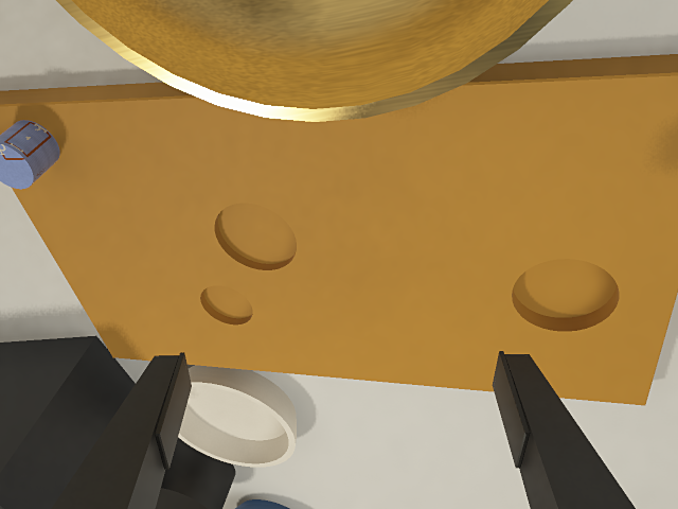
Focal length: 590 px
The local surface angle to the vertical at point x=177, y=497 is 89°.
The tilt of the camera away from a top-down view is 43°.
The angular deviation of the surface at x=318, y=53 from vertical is 39°.
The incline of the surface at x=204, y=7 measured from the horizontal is 50°.
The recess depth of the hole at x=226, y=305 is 3 millimeters.
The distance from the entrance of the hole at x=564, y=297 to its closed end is 6 millimeters.
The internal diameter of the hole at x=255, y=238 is 28 millimeters.
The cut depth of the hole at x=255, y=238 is 3 millimeters.
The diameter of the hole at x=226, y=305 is 20 millimeters.
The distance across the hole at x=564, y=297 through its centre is 30 millimeters.
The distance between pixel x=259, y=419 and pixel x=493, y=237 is 158 millimeters.
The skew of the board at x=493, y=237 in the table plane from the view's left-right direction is 9°.
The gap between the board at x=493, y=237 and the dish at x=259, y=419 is 7 millimeters.
